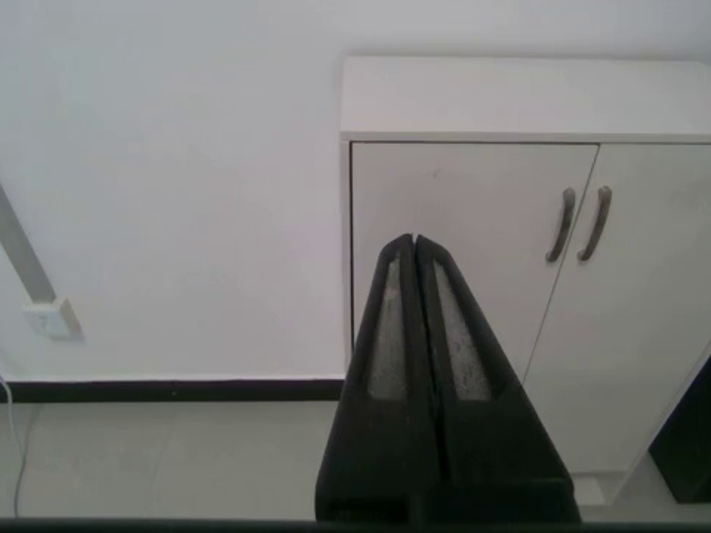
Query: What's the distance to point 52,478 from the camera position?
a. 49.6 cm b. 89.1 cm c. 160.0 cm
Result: b.
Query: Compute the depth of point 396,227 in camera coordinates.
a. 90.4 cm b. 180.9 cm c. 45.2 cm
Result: c.
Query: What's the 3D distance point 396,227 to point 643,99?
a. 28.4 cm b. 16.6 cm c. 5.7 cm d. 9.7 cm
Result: a.
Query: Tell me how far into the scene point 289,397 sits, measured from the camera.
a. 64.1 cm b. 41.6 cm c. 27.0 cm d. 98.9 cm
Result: d.
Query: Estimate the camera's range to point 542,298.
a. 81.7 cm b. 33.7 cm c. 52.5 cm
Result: c.
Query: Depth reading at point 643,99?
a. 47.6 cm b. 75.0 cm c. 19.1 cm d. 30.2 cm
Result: a.
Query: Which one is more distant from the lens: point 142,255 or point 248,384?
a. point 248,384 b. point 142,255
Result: a.
